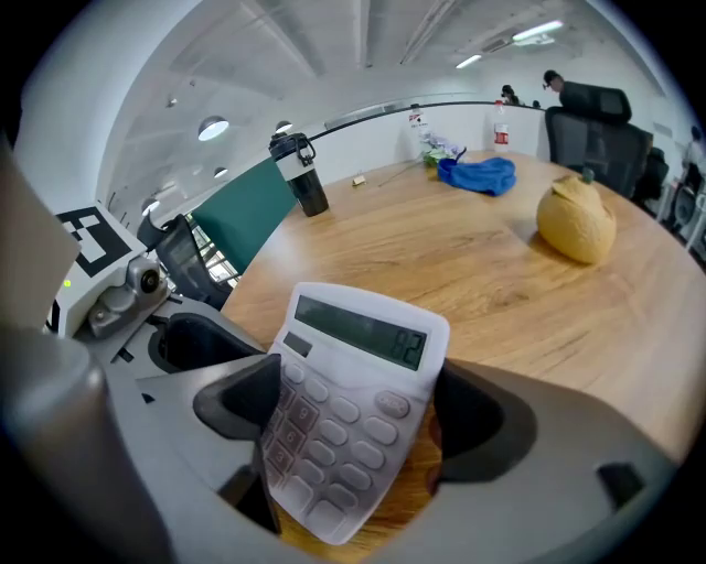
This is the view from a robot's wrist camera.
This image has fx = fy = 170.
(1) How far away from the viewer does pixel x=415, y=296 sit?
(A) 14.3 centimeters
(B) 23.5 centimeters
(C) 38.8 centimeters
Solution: A
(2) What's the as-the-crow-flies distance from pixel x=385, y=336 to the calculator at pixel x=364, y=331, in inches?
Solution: 0.5 inches
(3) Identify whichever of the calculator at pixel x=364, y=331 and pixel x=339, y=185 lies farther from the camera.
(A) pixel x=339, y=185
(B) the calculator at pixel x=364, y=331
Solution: A
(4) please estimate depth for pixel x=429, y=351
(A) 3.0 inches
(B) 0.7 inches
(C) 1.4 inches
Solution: A
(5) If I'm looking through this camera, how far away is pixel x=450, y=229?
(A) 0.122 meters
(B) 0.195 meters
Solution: B
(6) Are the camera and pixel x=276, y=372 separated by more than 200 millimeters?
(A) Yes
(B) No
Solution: B
